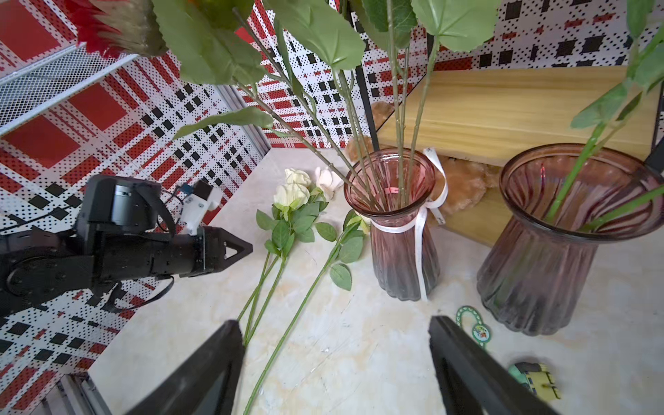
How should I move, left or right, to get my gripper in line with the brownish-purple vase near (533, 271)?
Right

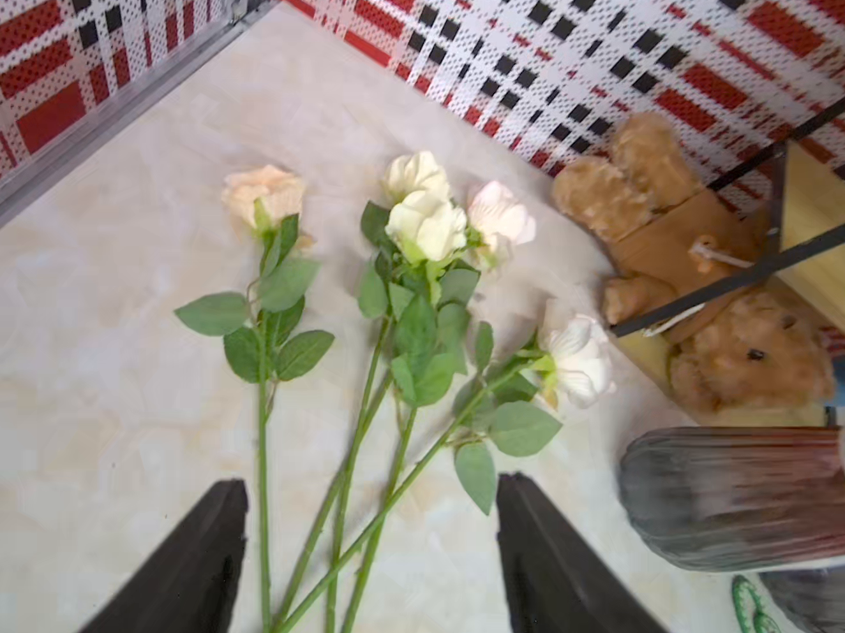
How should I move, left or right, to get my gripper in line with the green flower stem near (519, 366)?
Right

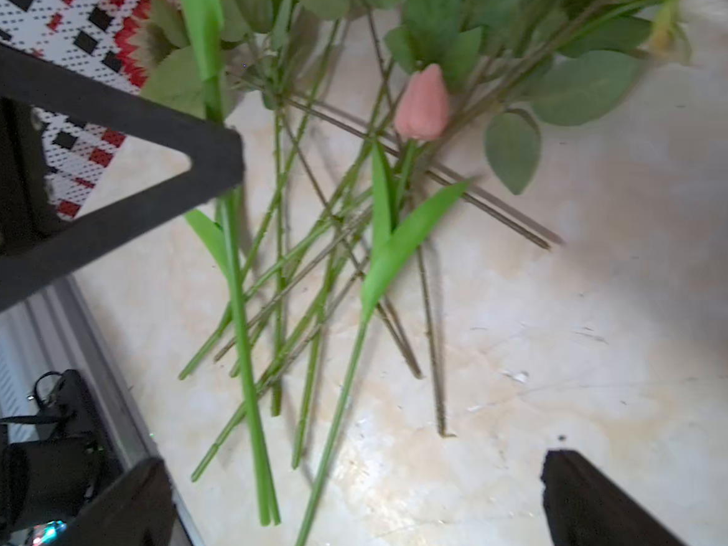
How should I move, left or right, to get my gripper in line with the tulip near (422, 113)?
Right

